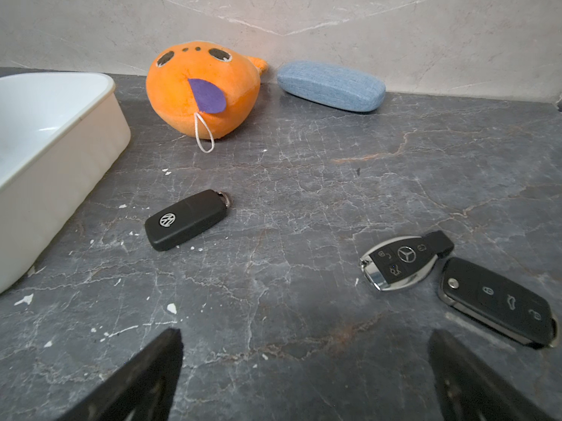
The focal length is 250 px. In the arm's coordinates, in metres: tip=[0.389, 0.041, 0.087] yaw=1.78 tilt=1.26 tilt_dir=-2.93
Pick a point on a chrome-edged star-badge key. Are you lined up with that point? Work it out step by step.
Chrome-edged star-badge key: pixel (403, 262)
Going straight down, the gripper lands at: (310, 386)
Error right in the image ~ 0.066 m
Error up in the image ~ 0.066 m
Image right, in the arm's axes = (cos(yaw), sin(yaw)) = (cos(1.78), sin(1.78)) = (-0.208, 0.978)
Image up, in the arm's axes = (-sin(yaw), cos(yaw)) = (-0.978, -0.208)
Move = error right * image right + error up * image up = 0.066 * (-0.208, 0.978) + 0.066 * (-0.978, -0.208) = (-0.078, 0.051) m
New position = tip + move = (0.389, 0.041) + (-0.078, 0.051) = (0.311, 0.092) m
Distance to move = sqrt((-0.078)**2 + 0.051**2) = 0.093 m
Lined up (within 0.02 m)? 0.093 >= 0.02, so no
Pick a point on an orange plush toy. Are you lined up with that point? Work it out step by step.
Orange plush toy: pixel (199, 90)
Going straight down, the gripper lands at: (310, 386)
Error right in the image ~ -0.103 m
Error up in the image ~ 0.199 m
Image right, in the arm's axes = (cos(yaw), sin(yaw)) = (cos(1.78), sin(1.78)) = (-0.208, 0.978)
Image up, in the arm's axes = (-sin(yaw), cos(yaw)) = (-0.978, -0.208)
Move = error right * image right + error up * image up = -0.103 * (-0.208, 0.978) + 0.199 * (-0.978, -0.208) = (-0.173, -0.142) m
New position = tip + move = (0.389, 0.041) + (-0.173, -0.142) = (0.216, -0.101) m
Distance to move = sqrt((-0.173)**2 + (-0.142)**2) = 0.224 m
Lined up (within 0.02 m)? 0.224 >= 0.02, so no
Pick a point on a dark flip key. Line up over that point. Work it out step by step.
Dark flip key: pixel (497, 301)
Going straight down, the gripper lands at: (310, 386)
Error right in the image ~ 0.120 m
Error up in the image ~ 0.039 m
Image right, in the arm's axes = (cos(yaw), sin(yaw)) = (cos(1.78), sin(1.78)) = (-0.208, 0.978)
Image up, in the arm's axes = (-sin(yaw), cos(yaw)) = (-0.978, -0.208)
Move = error right * image right + error up * image up = 0.120 * (-0.208, 0.978) + 0.039 * (-0.978, -0.208) = (-0.063, 0.109) m
New position = tip + move = (0.389, 0.041) + (-0.063, 0.109) = (0.326, 0.150) m
Distance to move = sqrt((-0.063)**2 + 0.109**2) = 0.126 m
Already lined up (within 0.02 m)? 0.126 >= 0.02, so no
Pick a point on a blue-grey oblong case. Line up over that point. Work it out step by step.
Blue-grey oblong case: pixel (330, 85)
Going straight down, the gripper lands at: (310, 386)
Error right in the image ~ 0.025 m
Error up in the image ~ 0.290 m
Image right, in the arm's axes = (cos(yaw), sin(yaw)) = (cos(1.78), sin(1.78)) = (-0.208, 0.978)
Image up, in the arm's axes = (-sin(yaw), cos(yaw)) = (-0.978, -0.208)
Move = error right * image right + error up * image up = 0.025 * (-0.208, 0.978) + 0.290 * (-0.978, -0.208) = (-0.289, -0.036) m
New position = tip + move = (0.389, 0.041) + (-0.289, -0.036) = (0.100, 0.005) m
Distance to move = sqrt((-0.289)**2 + (-0.036)**2) = 0.291 m
Already lined up (within 0.02 m)? 0.291 >= 0.02, so no
